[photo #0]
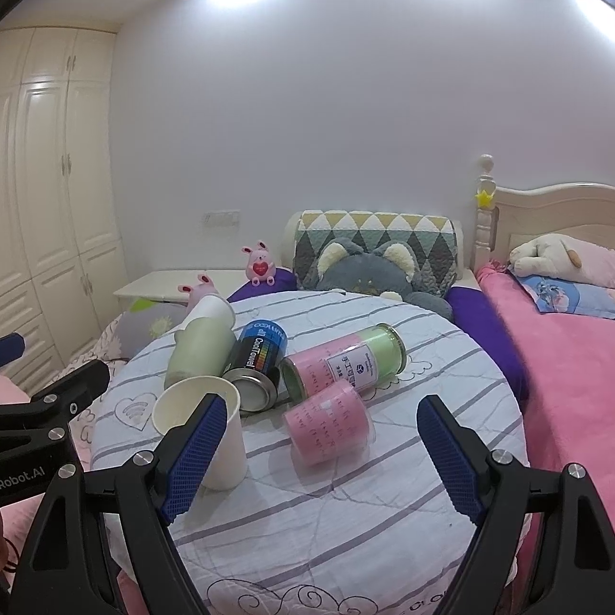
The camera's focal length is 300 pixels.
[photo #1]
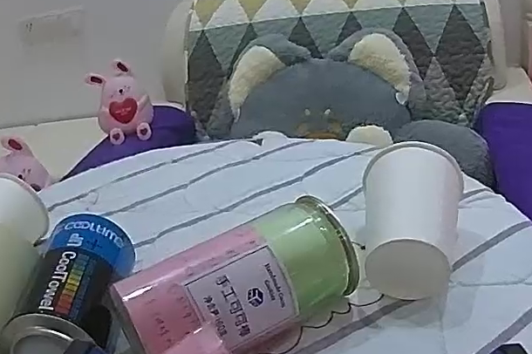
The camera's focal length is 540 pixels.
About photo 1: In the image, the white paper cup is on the right.
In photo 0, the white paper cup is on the left.
